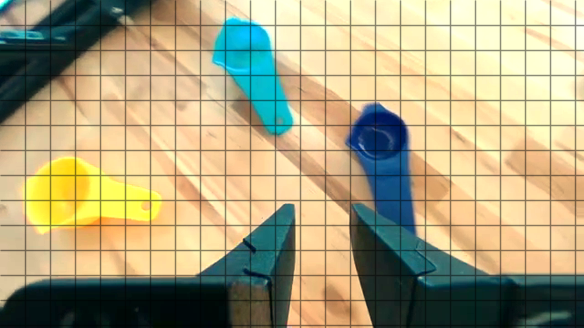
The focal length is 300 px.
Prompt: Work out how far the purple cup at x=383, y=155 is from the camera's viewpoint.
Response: approximately 28.4 cm

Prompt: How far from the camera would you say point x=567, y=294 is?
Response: approximately 3.4 cm

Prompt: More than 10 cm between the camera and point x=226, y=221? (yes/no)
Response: yes

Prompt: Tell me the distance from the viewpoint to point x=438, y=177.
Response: approximately 27.9 cm

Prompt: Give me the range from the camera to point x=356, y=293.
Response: approximately 26.0 cm

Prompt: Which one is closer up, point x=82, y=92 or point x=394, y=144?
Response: point x=394, y=144

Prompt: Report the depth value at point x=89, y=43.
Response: approximately 39.5 cm

